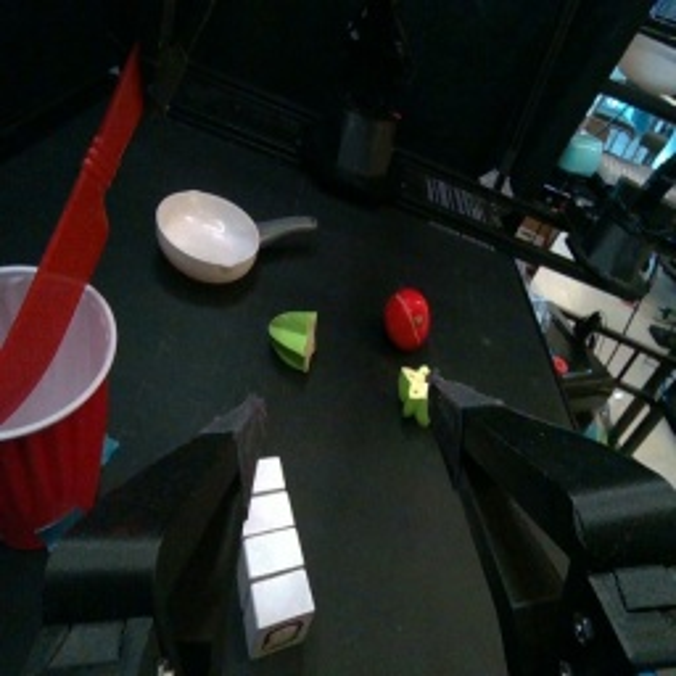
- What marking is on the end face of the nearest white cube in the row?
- It has a dark, rounded outline marked on it.
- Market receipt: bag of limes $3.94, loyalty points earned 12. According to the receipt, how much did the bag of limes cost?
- $3.94
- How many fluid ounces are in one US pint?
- 16 fluid ounces
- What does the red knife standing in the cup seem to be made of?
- The knife seems to be made of plastic.
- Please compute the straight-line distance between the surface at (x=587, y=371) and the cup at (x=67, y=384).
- 109.9 centimetres
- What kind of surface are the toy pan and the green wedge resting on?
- They are resting on a flat black surface.
